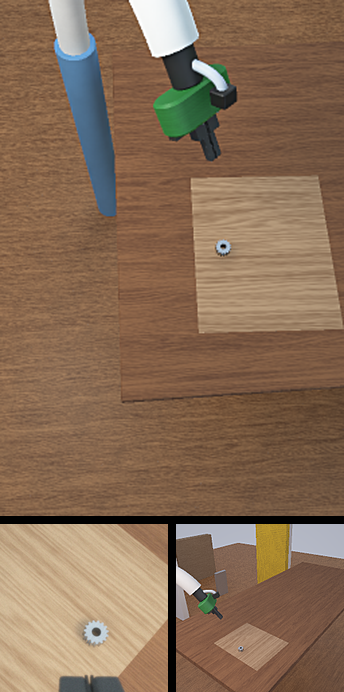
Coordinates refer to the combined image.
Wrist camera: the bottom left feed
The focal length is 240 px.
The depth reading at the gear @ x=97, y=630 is 28.3 centimeters.
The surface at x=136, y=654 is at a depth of 28.7 centimeters.
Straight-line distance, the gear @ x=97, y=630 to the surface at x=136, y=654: 5.5 centimeters.
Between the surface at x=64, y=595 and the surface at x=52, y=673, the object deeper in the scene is the surface at x=64, y=595.
